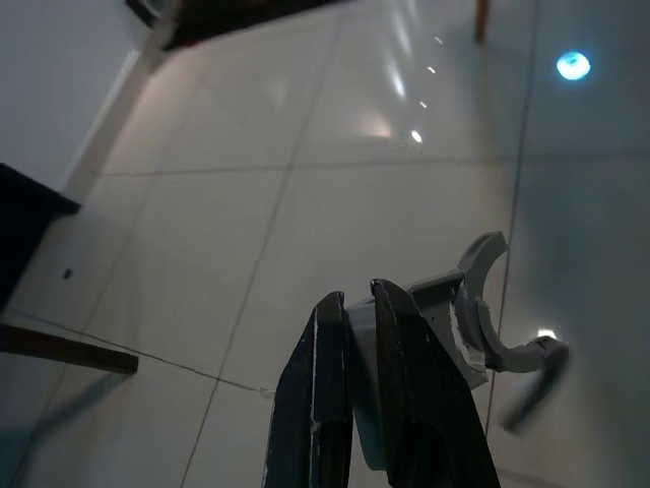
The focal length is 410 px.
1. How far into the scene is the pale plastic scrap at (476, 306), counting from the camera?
Its depth is about 12.7 centimetres.
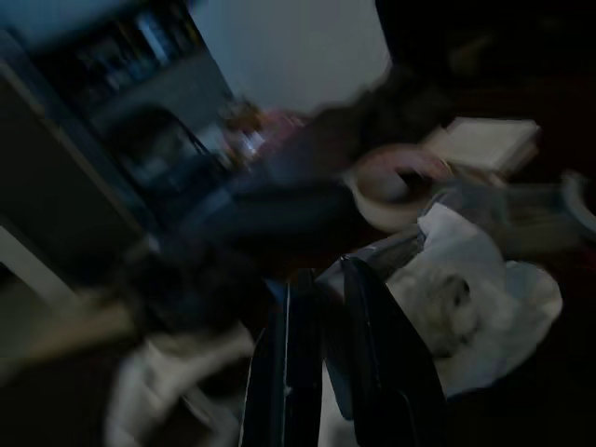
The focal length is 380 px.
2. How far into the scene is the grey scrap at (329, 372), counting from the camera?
Its depth is about 9.2 centimetres.
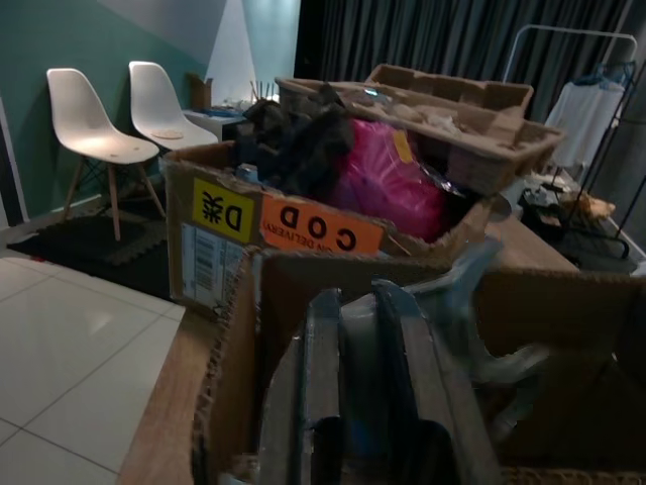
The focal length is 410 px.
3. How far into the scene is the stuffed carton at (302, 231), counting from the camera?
Its depth is about 36.9 centimetres.
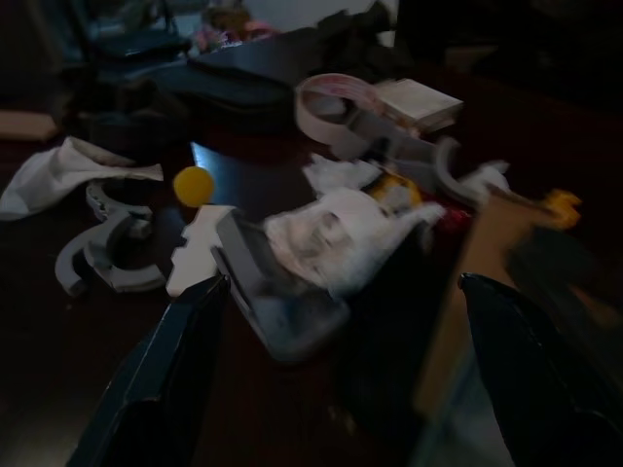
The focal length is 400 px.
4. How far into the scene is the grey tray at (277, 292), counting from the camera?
Its depth is about 21.2 centimetres.
